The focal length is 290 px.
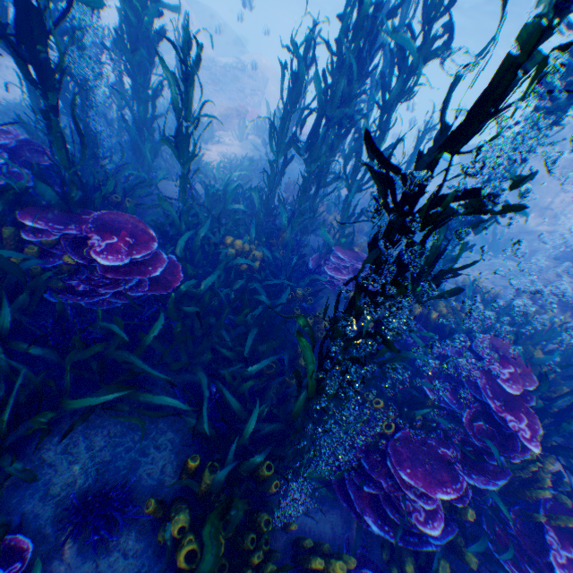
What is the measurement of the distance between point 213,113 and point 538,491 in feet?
46.0

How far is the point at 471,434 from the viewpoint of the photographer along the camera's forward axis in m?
3.51

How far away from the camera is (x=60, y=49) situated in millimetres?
2891

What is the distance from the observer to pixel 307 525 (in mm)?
3510

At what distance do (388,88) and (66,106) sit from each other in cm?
648

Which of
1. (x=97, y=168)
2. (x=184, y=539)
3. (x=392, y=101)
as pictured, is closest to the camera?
(x=184, y=539)

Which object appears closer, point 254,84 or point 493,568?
point 493,568

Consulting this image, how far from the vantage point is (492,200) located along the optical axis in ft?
4.99

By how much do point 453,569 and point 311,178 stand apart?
23.2 ft

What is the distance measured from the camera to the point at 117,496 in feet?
8.68

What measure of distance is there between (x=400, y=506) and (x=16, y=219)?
605cm

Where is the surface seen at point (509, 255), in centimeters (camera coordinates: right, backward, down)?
(905, -1160, -125)

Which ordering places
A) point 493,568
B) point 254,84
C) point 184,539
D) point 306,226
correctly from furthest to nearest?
point 254,84, point 306,226, point 493,568, point 184,539

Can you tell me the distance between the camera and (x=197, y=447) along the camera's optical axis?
343 centimetres

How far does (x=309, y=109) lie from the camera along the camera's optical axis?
5551mm

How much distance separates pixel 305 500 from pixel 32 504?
2.84m

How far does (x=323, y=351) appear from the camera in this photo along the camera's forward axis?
4586 mm

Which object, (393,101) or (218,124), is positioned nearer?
(393,101)

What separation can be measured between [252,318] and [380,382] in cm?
237

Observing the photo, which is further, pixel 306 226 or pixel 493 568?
pixel 306 226

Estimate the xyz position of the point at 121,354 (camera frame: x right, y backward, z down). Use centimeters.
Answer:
(-169, -293, 70)

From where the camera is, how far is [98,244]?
3479 mm

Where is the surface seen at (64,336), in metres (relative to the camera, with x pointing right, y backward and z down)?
(-2.52, -3.25, 0.56)
